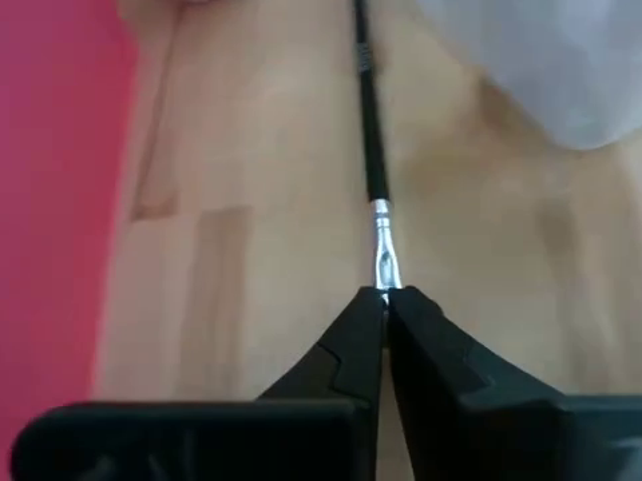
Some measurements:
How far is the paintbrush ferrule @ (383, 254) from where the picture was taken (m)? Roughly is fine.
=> Depth: 0.11 meters.
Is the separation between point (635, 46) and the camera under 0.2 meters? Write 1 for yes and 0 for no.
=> 1
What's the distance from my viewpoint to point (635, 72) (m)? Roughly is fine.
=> Maybe 0.11 meters.
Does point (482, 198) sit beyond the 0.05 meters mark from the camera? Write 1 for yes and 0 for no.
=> 1
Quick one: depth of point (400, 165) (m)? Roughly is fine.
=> Around 0.12 meters.
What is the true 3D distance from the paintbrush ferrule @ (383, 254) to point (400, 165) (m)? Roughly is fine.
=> Approximately 0.03 meters.
